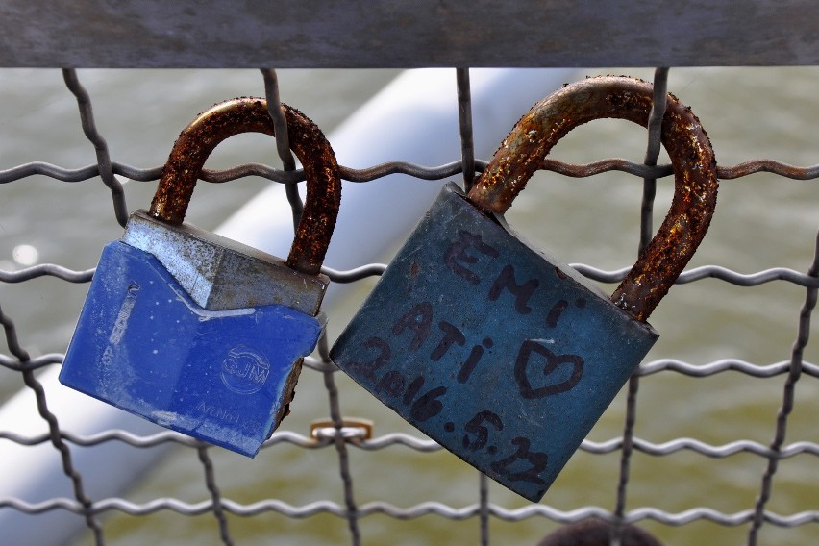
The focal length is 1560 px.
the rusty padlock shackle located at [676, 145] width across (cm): 4.1
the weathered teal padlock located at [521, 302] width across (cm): 5.1
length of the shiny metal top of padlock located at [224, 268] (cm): 4.1
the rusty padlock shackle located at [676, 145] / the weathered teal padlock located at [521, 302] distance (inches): 1.7
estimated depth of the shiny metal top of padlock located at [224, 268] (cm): 30.9
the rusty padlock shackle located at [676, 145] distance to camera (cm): 30.0
